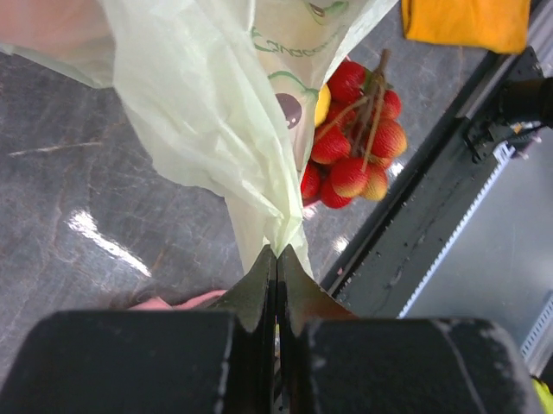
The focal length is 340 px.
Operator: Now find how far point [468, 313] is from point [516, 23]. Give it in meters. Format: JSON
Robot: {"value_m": 0.464}
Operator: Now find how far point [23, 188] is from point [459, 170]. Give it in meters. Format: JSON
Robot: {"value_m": 0.541}
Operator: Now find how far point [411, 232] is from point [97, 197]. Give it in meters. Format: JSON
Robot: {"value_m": 0.401}
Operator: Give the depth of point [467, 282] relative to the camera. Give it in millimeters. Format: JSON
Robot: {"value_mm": 564}
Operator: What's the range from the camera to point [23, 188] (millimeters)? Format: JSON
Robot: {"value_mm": 281}
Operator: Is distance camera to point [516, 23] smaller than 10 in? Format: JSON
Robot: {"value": false}
